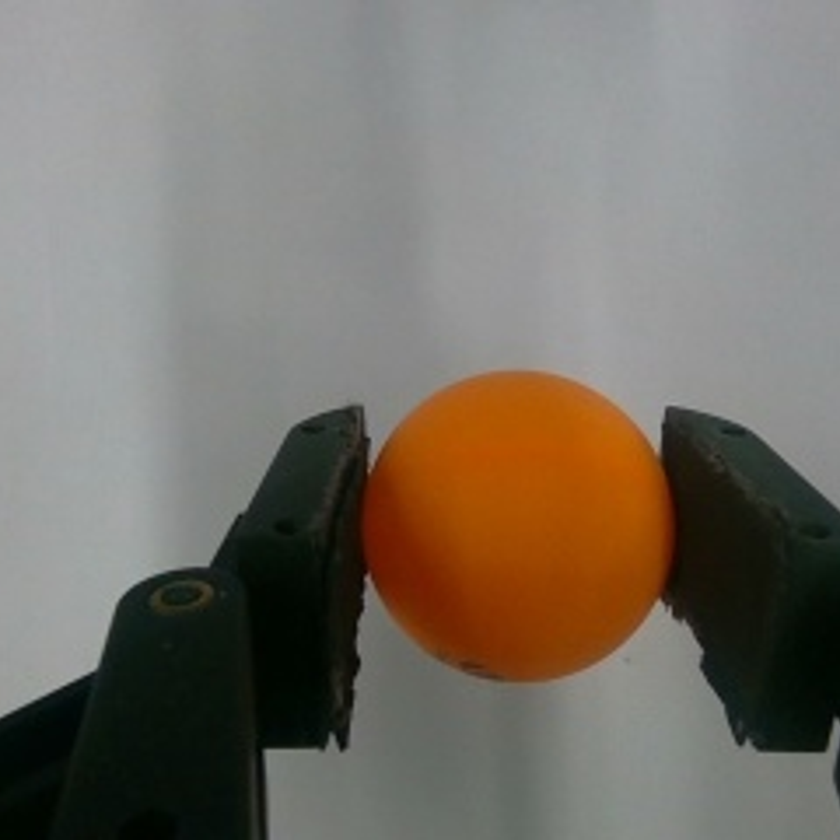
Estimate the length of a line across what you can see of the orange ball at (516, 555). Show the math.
Real span ≈ 3.4 cm
Edges: (516, 372), (516, 680)
Apparent span = 680 - 372 = 308 px
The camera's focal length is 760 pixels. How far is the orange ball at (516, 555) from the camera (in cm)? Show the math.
Depth = focal length * real span / apparent span = 760 * 3.4 / 308 = 8.4 cm
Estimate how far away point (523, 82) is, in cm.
18.5
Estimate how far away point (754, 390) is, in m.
0.175
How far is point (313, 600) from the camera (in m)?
0.065
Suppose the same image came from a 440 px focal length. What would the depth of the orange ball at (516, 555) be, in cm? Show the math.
Depth = focal length * real span / apparent span = 440 * 3.4 / 308 = 4.9 cm
